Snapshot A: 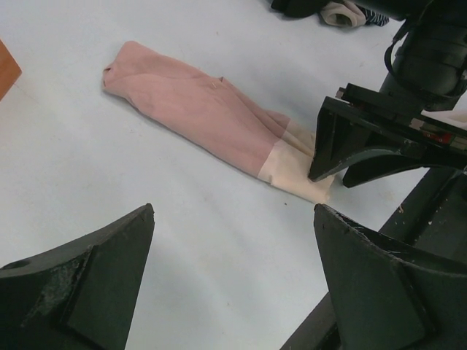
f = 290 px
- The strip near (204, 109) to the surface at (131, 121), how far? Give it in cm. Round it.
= 8
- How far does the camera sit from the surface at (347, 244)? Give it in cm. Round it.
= 10
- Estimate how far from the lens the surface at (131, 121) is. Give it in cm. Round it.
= 31
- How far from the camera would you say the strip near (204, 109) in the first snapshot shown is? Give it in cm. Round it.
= 32
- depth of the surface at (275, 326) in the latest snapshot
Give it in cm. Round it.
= 26
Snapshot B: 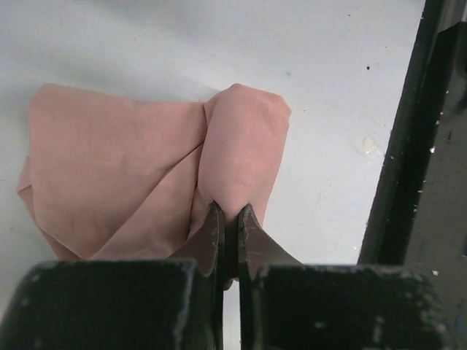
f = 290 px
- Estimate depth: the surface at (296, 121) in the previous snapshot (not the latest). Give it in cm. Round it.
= 33
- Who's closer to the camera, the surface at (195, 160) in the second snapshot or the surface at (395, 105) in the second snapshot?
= surface at (195, 160) in the second snapshot
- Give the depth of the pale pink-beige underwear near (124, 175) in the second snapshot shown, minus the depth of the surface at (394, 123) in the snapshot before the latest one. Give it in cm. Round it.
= -7
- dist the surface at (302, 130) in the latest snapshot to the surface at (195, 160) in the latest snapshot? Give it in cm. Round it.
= 7
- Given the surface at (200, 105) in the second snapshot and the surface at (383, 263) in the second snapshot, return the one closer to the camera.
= surface at (200, 105) in the second snapshot
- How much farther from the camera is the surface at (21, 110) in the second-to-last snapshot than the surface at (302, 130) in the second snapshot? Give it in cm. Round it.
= 11
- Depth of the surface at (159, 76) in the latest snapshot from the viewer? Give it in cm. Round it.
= 16
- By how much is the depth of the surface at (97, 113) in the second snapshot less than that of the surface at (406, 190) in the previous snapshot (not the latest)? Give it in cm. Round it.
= 20
